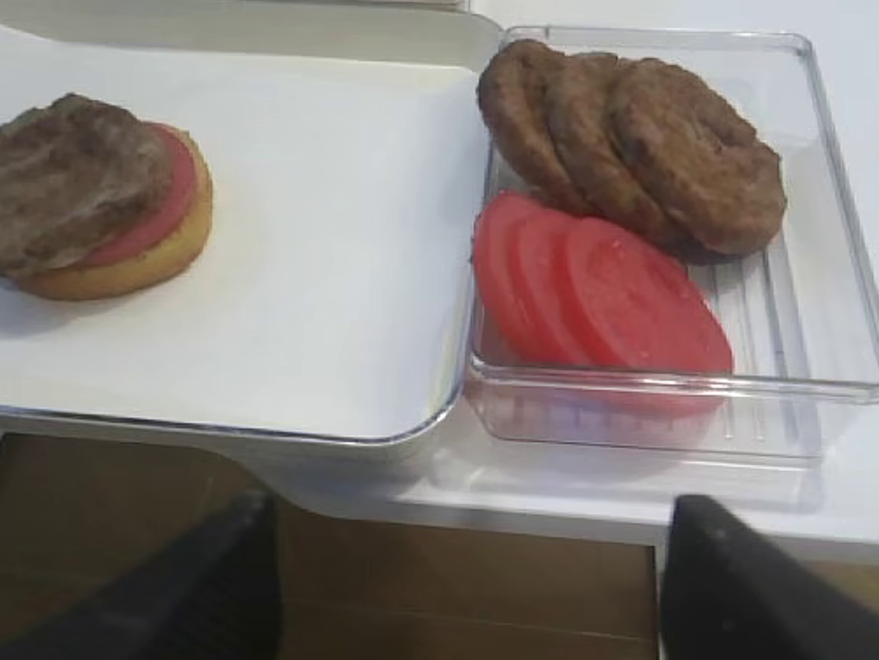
My fingers need to get to the metallic-rimmed cream tray at (371, 39). Left or right, up or down, forward or back, by how much each (inches)?
Answer: left: 2.0 in, up: 2.7 in, forward: 14.3 in
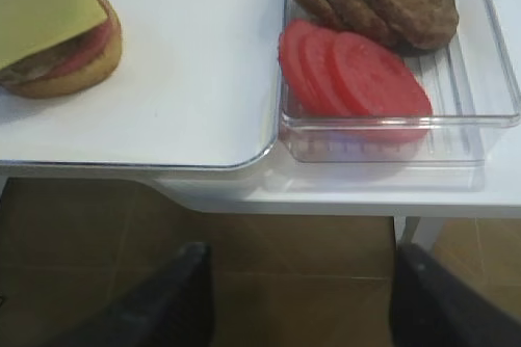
My fingers need to get to the floppy yellow cheese slice at (44, 7). Left or right, up or down, forward or back, by how much each (inches)?
Answer: left: 6.7 in, up: 1.9 in, forward: 9.9 in
